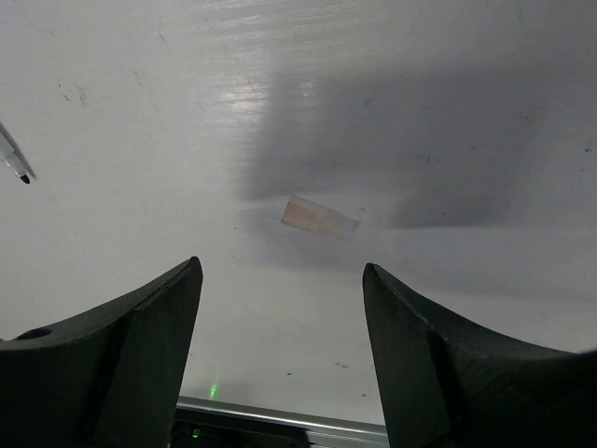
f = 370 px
pixel 330,306 z distance from camera (cm): 21.0
closest to lens, pixel 442,298 or pixel 460,64: pixel 460,64
range pixel 330,306 to pixel 124,355 (cm): 14.0
pixel 460,64–pixel 200,204 distance (cm): 12.6
pixel 76,174 vs pixel 124,355 farther: pixel 76,174
pixel 200,204 camera range (cm): 18.0
